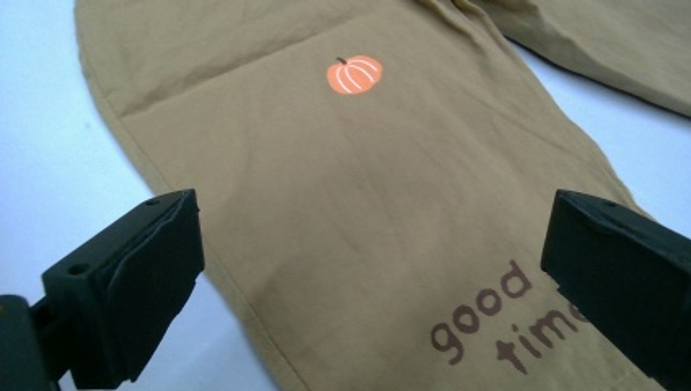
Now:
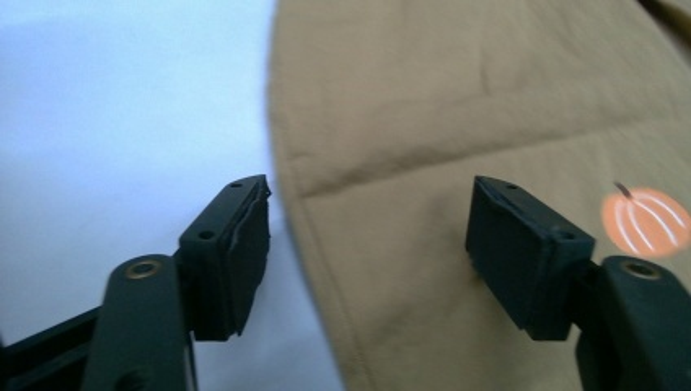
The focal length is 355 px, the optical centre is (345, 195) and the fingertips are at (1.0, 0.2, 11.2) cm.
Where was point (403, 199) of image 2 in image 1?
[196, 101]
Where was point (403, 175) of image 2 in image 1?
[192, 88]
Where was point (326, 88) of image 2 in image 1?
[127, 46]
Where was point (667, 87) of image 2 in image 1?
out of view
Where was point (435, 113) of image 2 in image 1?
[211, 42]
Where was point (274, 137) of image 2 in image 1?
[91, 87]
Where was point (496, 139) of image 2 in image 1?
[253, 50]
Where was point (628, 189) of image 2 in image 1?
[344, 59]
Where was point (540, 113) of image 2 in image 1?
[279, 27]
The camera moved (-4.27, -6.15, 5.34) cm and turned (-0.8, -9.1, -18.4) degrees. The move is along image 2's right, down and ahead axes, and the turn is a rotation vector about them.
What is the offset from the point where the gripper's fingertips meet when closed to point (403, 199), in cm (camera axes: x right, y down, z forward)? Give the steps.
Match in image 1: (196, 101)
Lens distortion: small
With the camera's turn undone = (196, 101) rotated by (0.8, 9.1, 18.4) degrees = (293, 68)
Disparity in y = 68 - 199 = -131 px
Pixels from centre = 68 - 195 = -127 px
Depth = (focal length · move down - pixels from centre · move ahead) / disparity = (355 · (-6.15) - (-127) · 5.34) / (-131) = (-2183.25 - (-678.18)) / (-131) = -1505.07 / (-131) = 11.5 cm
Right of the camera = (x - centre x) · depth / focal length = (403 - 345) · 11.5 / 355 = 1.9 cm
Down from the camera = (y - centre y) · depth / focal length = (199 - 195) · 11.5 / 355 = 0.1 cm
Offset = (right, down, depth) - fingertips = (1.9, 0.1, 11.5) - (1.0, 0.2, 11.2) = (0.9, -0.1, 0.3) cm
Would the fingertips close on that exact spot? yes
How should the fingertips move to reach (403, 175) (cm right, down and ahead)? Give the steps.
Match in image 1: (192, 88)
Lens distortion: small
With the camera's turn undone = (192, 88) rotated by (0.8, 9.1, 18.4) degrees = (293, 55)
Disparity in y = 55 - 175 = -120 px
Pixels from centre = 55 - 195 = -140 px
Depth = (focal length · move down - pixels from centre · move ahead) / disparity = (355 · (-6.15) - (-140) · 5.34) / (-120) = (-2183.25 - (-747.6)) / (-120) = -1435.65 / (-120) = 12.0 cm
Right of the camera = (x - centre x) · depth / focal length = (403 - 345) · 12.0 / 355 = 2.0 cm
Down from the camera = (y - centre y) · depth / focal length = (175 - 195) · 12.0 / 355 = -0.7 cm
Offset = (right, down, depth) - fingertips = (2.0, -0.7, 12.0) - (1.0, 0.2, 11.2) = (1.0, -0.9, 0.8) cm
Would the fingertips close on that exact spot? maybe
